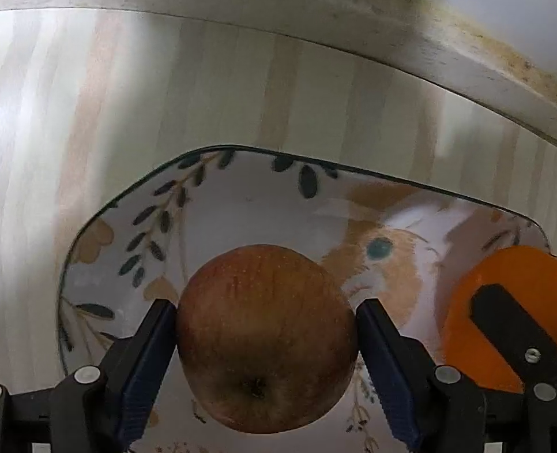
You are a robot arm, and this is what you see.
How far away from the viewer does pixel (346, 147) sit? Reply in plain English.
In camera coordinates, pixel (346, 147) has a depth of 6.2in.
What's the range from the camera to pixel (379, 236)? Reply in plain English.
Pixel (379, 236) has a depth from the camera of 6.2in.
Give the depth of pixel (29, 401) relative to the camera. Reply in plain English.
Pixel (29, 401) sits 2.4in from the camera.
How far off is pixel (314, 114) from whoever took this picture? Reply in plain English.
From the viewpoint of this photo, pixel (314, 114) is 5.9in away.
